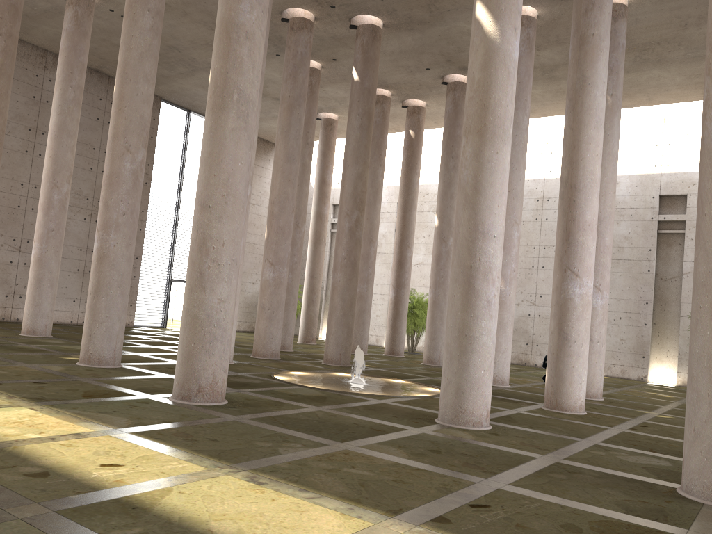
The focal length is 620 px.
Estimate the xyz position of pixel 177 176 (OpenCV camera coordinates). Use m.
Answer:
(-8.46, -4.30, 29.23)

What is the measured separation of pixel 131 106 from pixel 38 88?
1364 centimetres

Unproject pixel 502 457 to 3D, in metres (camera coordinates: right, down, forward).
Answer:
(1.79, 2.33, 7.55)

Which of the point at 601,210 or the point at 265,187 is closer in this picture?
the point at 601,210

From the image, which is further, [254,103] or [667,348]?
[667,348]

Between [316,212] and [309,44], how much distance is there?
1008cm

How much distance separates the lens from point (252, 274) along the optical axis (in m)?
33.3

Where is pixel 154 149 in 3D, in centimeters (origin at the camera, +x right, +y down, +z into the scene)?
(-912, -531, 2795)

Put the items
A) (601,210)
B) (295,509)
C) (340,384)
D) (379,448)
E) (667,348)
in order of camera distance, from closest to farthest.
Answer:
(295,509) → (379,448) → (340,384) → (601,210) → (667,348)

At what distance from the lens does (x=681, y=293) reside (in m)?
23.6

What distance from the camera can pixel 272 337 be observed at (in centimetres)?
1795

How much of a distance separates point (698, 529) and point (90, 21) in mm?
20029

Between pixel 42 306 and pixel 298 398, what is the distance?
35.7 feet

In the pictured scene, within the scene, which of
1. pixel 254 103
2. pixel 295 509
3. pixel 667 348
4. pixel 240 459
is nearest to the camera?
pixel 295 509

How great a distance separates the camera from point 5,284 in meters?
22.9

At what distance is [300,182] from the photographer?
870 inches

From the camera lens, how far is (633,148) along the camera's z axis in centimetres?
2518

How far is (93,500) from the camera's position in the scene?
4.61 metres

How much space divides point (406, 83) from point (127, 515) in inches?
845

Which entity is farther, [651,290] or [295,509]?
[651,290]

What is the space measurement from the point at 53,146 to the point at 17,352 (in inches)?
287

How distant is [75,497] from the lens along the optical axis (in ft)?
15.2

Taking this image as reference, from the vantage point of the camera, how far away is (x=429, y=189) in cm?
3045
